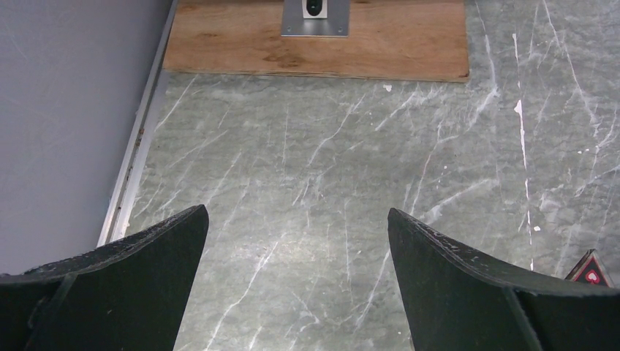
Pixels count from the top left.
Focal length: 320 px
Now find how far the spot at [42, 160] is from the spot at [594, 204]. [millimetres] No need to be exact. 648 mm
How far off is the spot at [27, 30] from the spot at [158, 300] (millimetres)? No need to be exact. 364 mm
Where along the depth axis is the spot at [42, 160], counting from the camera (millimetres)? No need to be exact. 345 mm
